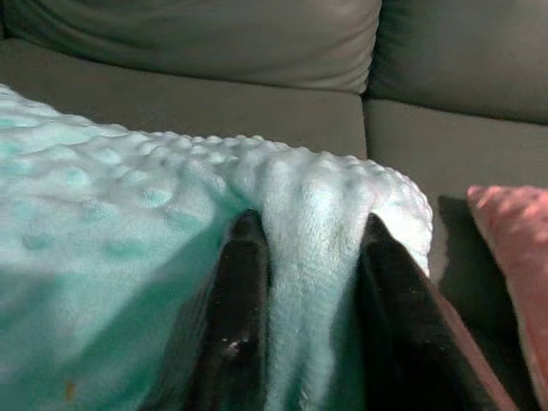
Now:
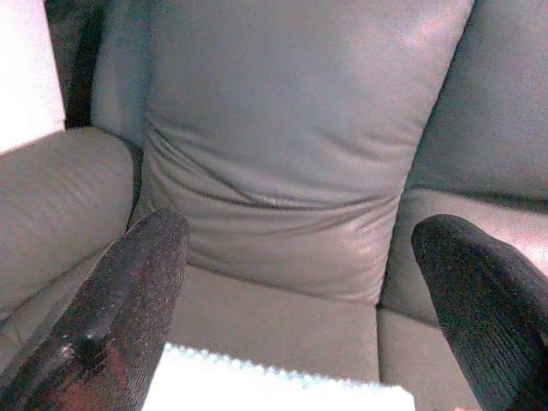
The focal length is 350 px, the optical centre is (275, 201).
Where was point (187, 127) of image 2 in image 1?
out of view
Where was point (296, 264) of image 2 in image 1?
[250, 39]
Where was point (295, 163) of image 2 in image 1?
out of view
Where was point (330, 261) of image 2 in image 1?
[298, 30]
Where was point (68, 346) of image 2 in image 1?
on the gripper
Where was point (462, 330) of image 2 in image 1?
on the gripper
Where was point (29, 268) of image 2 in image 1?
out of view
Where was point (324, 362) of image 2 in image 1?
hidden
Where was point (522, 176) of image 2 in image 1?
out of view
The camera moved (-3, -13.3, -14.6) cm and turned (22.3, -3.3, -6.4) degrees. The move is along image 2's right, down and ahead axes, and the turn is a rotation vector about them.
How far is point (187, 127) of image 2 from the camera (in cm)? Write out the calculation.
Match in image 1: out of view, so can't triangulate
Depth by eye ≈ 59.5 cm
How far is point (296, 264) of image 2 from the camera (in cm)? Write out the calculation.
Match in image 1: (250, 39)
Lens distortion: small
Corrected for the turn = (250, 39) rotated by (-22.3, 3.3, 6.4) degrees = (281, 185)
Parallax in y = 185 − 264 = -79 px
Pixels from centre = 185 − 201 = -16 px
Depth = (focal length × move down − pixels from centre × move ahead) / parallax = (350 × (-13.3) − (-16) × (-14.6)) / (-79) = (-4655 − 233.6) / (-79) = -4888.6 / (-79) = 61.9 cm
